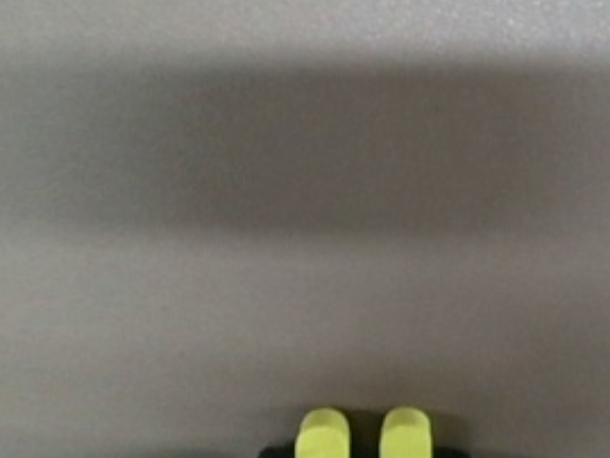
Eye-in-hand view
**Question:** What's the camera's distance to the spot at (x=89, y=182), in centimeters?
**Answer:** 16.0 centimeters

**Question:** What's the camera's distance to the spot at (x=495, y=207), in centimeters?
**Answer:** 14.6 centimeters

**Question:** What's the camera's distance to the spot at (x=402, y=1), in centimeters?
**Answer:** 14.2 centimeters

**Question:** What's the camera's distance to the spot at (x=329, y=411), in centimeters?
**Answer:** 15.7 centimeters

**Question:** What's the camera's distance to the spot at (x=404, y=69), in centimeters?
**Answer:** 14.4 centimeters

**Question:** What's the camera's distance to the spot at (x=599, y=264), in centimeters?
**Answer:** 14.4 centimeters

